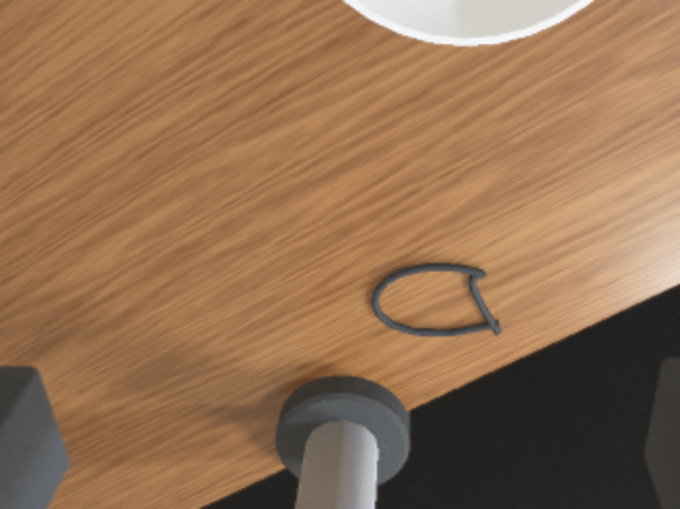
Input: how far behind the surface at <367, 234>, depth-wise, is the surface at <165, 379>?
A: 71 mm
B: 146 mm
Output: A
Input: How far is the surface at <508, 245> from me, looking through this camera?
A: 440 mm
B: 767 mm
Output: A
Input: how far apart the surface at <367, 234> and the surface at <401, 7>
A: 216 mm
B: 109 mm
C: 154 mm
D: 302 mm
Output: C
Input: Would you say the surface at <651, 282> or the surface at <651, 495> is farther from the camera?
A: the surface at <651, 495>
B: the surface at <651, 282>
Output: A
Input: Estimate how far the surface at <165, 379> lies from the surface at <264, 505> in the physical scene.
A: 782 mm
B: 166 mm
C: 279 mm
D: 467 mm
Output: D
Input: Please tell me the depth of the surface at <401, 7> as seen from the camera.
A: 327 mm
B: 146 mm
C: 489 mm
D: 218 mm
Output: A
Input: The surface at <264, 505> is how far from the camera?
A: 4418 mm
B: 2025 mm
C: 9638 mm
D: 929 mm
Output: D
